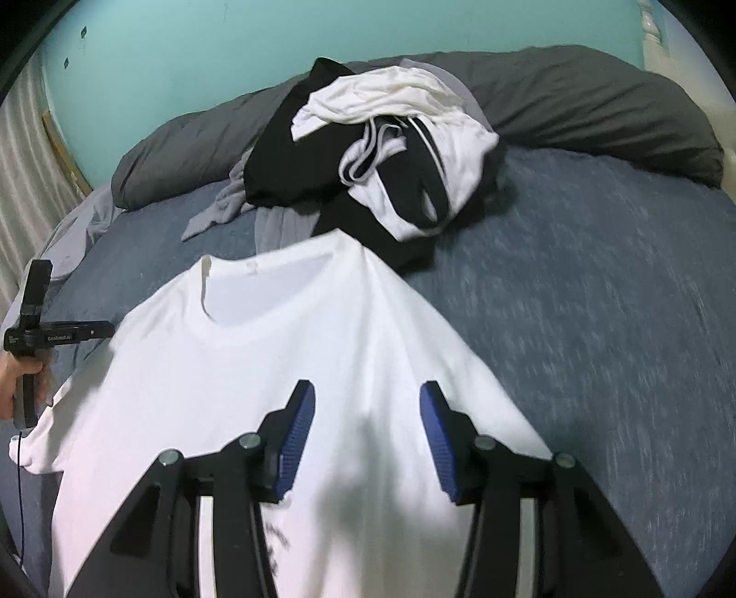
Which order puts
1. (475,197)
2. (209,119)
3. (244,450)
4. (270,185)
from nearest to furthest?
(244,450) < (475,197) < (270,185) < (209,119)

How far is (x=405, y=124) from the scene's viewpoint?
265 mm

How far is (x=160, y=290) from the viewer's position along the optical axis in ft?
0.976

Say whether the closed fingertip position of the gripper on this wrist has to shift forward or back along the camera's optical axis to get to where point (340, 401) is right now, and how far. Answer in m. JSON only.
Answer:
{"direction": "forward", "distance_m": 0.036}

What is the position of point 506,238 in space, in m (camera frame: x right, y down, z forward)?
(0.138, -0.078, 0.250)

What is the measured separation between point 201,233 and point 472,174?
409 millimetres

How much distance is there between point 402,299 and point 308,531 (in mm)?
168

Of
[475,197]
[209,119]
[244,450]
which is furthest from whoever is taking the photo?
[209,119]

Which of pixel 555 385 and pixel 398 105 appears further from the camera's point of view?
pixel 398 105

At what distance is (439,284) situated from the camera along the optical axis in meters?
0.229

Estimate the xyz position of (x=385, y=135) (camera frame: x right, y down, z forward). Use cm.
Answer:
(1.9, -20.5, 27.1)

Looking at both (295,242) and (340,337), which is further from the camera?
(295,242)

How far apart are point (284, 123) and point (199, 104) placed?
74.6 cm

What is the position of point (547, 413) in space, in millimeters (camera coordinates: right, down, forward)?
(113, 61, 145)

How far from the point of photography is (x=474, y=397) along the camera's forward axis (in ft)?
0.492

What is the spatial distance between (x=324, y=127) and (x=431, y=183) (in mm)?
176

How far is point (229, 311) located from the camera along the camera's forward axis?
0.831 feet

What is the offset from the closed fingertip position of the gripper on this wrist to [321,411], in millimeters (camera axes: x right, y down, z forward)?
(-29, 21, 34)

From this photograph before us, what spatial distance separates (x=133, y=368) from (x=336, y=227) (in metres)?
0.269

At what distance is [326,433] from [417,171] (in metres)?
0.243

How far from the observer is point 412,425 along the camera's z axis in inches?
5.86

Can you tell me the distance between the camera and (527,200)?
282mm

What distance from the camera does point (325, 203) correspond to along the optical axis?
0.312 m

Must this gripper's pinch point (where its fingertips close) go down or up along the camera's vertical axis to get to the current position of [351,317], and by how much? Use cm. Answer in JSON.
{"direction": "up", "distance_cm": 3.6}

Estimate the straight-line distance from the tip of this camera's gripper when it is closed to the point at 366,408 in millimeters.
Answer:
34

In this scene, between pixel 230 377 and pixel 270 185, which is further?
pixel 270 185

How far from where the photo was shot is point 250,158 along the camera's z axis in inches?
14.78
